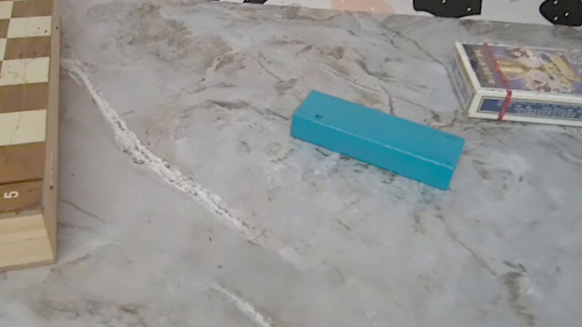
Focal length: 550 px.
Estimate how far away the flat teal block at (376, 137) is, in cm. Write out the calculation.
True span ≈ 8.8 cm
Edges: (296, 110), (456, 165)
Apparent span = sqrt((456 - 296)^2 + (165 - 110)^2) = 169 px
Depth = focal length * true span / apparent span = 550 * 8.8 / 169 = 28.6 cm
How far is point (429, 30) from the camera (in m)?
0.412
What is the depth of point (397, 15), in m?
0.428
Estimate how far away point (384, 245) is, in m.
0.256
